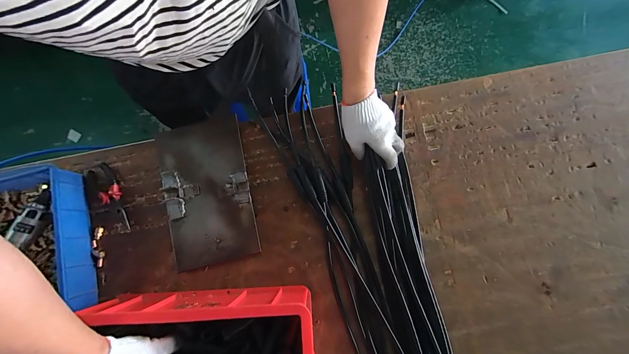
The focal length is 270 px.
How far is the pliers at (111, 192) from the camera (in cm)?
57.5
